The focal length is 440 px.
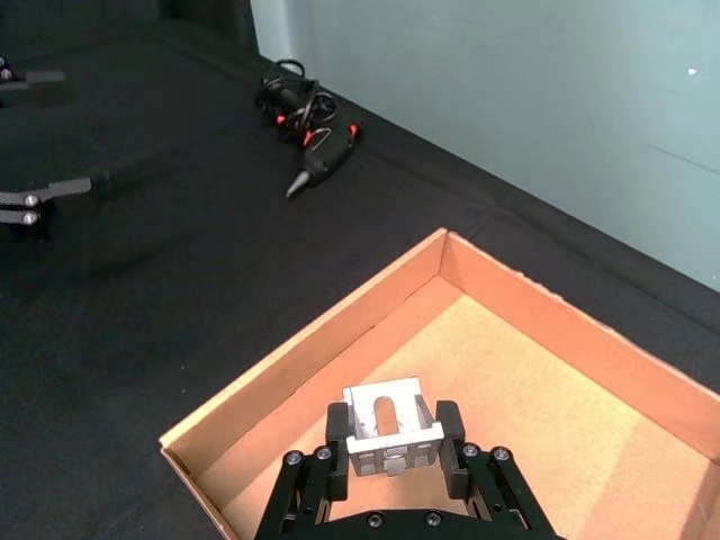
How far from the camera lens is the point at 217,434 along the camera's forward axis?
210mm

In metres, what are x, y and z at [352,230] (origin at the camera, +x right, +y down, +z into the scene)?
(-0.005, -0.031, 0.342)

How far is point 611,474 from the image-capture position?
22.2 centimetres

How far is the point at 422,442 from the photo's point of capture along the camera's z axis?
5.80 inches

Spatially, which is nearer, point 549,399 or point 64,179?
point 549,399

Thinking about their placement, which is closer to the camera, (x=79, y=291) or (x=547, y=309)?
(x=547, y=309)

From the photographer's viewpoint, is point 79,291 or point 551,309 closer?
point 551,309

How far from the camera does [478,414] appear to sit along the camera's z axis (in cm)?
24.1

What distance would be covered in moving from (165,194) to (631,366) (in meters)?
0.350

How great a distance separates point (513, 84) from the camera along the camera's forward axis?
62.8 cm

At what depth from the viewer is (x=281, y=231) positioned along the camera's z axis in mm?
338

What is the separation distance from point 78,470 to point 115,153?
289 mm

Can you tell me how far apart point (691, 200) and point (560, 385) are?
0.429 metres

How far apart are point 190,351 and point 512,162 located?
1.948ft

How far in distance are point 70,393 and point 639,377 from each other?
0.310 meters

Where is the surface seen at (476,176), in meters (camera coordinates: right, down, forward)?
(0.104, -0.084, 0.393)

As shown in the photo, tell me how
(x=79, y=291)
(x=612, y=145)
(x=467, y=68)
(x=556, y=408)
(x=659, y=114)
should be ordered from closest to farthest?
(x=556, y=408) < (x=79, y=291) < (x=659, y=114) < (x=612, y=145) < (x=467, y=68)

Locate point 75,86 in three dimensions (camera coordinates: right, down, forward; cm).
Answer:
(-31.3, -20.5, 48.5)

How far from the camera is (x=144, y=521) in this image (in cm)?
20.0

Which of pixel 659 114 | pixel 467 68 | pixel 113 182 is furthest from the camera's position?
pixel 467 68

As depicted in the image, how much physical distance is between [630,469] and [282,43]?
98.8 cm

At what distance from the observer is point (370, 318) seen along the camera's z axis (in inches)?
10.58

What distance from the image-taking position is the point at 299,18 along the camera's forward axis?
89.1 centimetres
